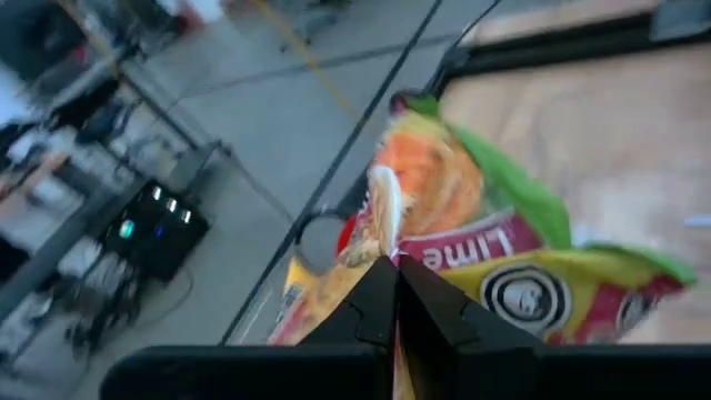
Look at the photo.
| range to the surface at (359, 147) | 2.12 metres. |
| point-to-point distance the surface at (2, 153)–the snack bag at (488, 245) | 2.64 metres. |
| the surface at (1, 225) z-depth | 1.89 metres. |
